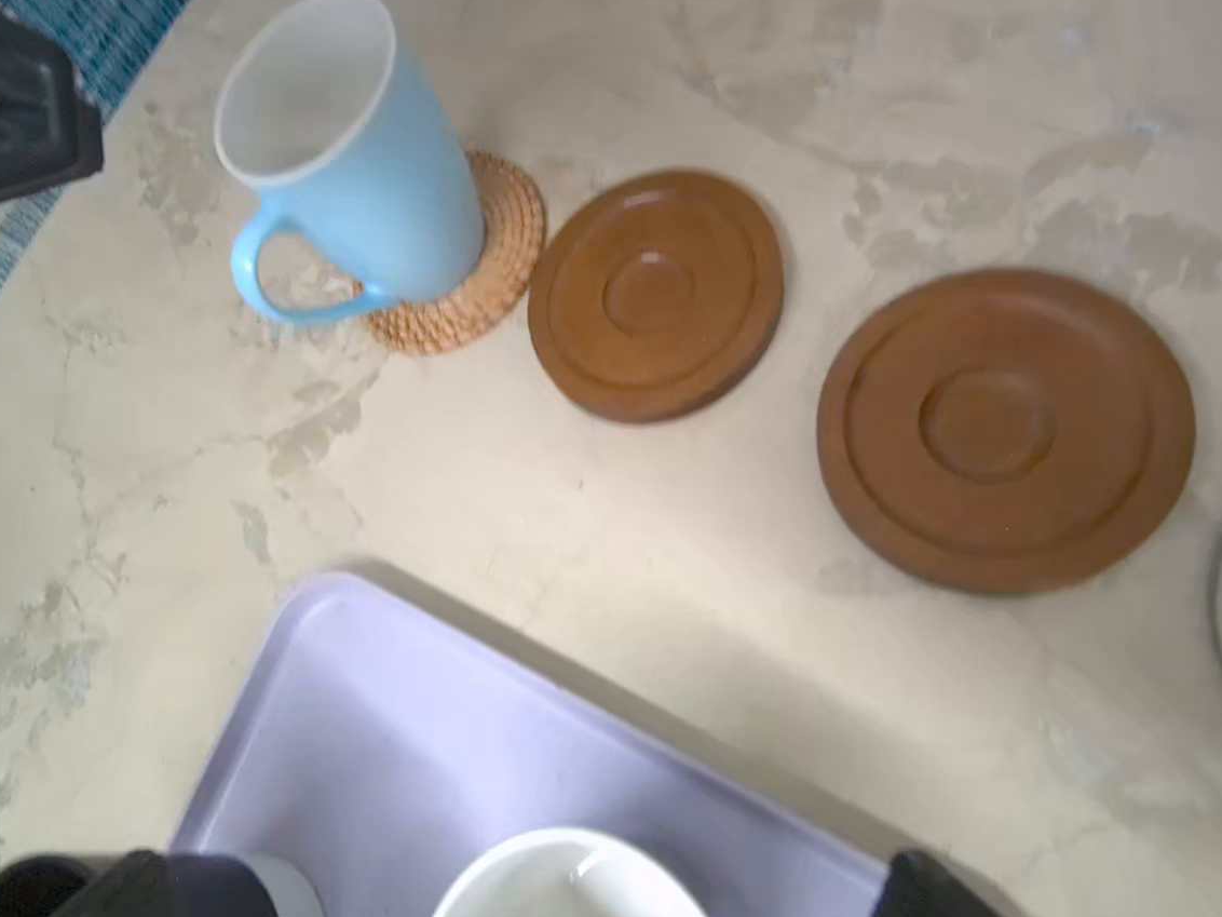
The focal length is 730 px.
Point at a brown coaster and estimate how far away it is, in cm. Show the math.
Pixel: (1008, 400)
Endpoints: (1006, 270), (1006, 592)
Apparent span = 592 − 270 = 322 px
Real span ≈ 10.7 cm
Depth = focal length × real span ÷ apparent span = 730 × 10.7 ÷ 322 = 24.3 cm
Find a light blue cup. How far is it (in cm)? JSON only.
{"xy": [325, 89], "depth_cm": 31.6}
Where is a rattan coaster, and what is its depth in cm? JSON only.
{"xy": [419, 327], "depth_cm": 36.0}
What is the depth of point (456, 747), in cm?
29.3
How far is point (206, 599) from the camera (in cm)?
36.7
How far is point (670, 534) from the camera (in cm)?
28.8
